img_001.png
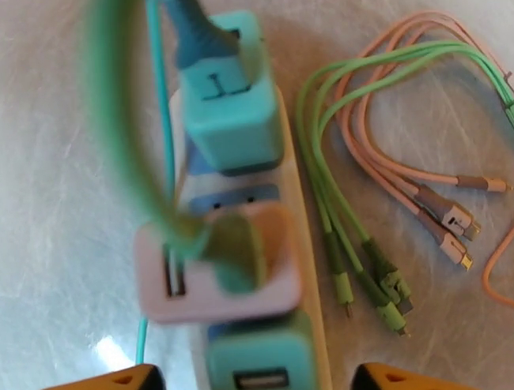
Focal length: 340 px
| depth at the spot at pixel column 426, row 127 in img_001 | 0.153 meters |
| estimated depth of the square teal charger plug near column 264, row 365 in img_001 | 0.068 meters |
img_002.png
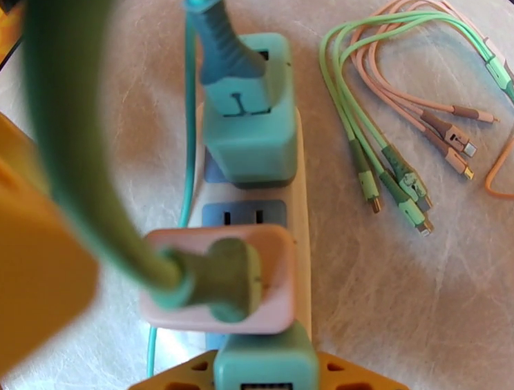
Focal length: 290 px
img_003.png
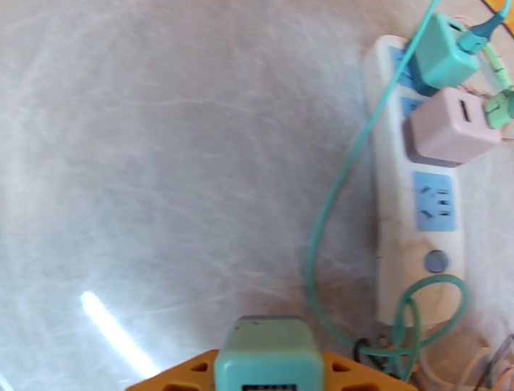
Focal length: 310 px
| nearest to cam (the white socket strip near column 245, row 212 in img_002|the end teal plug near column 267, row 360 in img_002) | The end teal plug |
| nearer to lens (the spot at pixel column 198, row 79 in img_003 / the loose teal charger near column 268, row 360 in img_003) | The loose teal charger near column 268, row 360 in img_003 |
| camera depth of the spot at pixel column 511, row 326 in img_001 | 0.125 meters |
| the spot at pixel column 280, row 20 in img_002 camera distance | 0.170 meters |
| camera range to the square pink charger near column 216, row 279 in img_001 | 0.071 meters |
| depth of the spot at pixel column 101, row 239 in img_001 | 0.156 meters |
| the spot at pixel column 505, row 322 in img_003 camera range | 0.173 meters |
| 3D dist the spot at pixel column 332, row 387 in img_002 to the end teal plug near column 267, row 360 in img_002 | 0.023 meters |
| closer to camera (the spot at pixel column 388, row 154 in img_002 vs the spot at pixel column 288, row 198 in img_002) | The spot at pixel column 288, row 198 in img_002 |
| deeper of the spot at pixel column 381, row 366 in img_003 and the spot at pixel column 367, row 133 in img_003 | The spot at pixel column 367, row 133 in img_003 |
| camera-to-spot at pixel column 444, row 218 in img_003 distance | 0.148 meters |
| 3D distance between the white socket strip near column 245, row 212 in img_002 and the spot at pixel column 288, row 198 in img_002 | 0.017 meters |
